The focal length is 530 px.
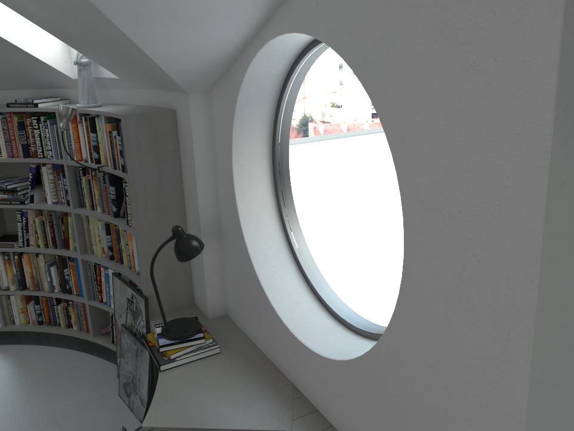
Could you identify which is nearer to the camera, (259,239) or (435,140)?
(435,140)

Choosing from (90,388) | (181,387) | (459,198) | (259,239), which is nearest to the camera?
(459,198)

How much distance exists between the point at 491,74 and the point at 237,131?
1.78 m

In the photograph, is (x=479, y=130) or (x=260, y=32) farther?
(x=260, y=32)

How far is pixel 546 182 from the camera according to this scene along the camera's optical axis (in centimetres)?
128

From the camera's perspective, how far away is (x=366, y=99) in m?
29.3

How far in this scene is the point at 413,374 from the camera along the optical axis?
1.89 metres

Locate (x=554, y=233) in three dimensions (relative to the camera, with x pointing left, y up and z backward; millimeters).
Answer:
(-676, -46, -1344)

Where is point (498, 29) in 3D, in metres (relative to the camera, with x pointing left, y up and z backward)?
(-0.53, 0.47, -1.31)

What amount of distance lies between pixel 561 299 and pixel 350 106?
28719 millimetres

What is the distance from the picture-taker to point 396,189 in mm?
21104

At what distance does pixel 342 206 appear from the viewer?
20526 millimetres

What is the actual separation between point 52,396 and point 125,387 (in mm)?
612

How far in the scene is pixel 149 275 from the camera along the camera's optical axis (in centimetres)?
352

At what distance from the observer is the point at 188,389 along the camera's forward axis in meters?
2.81

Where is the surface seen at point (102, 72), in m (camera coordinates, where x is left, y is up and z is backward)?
(1.33, 1.02, -3.73)

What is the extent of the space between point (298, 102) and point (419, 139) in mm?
27751

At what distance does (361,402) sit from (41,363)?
125 inches

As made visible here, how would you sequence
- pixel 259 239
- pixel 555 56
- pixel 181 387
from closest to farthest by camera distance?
pixel 555 56
pixel 181 387
pixel 259 239

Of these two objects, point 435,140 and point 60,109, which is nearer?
point 435,140

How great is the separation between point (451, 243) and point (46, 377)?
3.70m

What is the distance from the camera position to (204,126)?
10.4 feet

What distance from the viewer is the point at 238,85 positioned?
108 inches
